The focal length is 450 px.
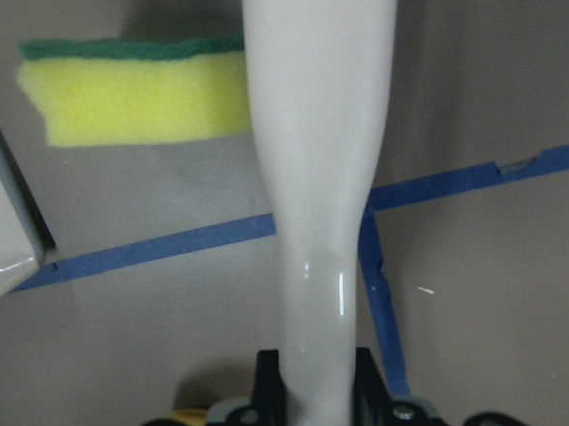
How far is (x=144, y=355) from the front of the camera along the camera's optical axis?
21.7 centimetres

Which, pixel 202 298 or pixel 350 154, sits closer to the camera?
pixel 350 154

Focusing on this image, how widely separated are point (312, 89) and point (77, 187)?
125 millimetres

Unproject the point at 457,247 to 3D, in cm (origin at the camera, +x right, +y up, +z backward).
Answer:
(7.2, -1.4, -18.7)

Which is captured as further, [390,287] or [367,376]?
[390,287]

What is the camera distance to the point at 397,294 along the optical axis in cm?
19.6

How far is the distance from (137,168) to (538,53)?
0.516ft

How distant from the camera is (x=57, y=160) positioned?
0.19 m

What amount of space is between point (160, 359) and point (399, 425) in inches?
5.54

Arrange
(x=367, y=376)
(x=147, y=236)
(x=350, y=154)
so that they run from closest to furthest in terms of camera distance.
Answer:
(x=350, y=154)
(x=367, y=376)
(x=147, y=236)

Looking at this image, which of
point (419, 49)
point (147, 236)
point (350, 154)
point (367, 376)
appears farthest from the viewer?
point (147, 236)

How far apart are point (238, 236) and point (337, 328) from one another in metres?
0.08

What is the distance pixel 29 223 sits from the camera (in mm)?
195

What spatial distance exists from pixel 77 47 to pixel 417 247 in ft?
0.48

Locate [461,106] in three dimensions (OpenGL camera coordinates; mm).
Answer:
(66, 40, -167)

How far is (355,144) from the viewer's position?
11.3 centimetres

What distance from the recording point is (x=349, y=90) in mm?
109

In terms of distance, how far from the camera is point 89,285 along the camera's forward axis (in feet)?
0.67

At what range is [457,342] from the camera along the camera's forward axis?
203 mm

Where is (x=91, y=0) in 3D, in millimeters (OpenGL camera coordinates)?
(-70, 77, -163)

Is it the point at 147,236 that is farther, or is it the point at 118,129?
the point at 147,236

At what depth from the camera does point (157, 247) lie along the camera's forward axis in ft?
0.64
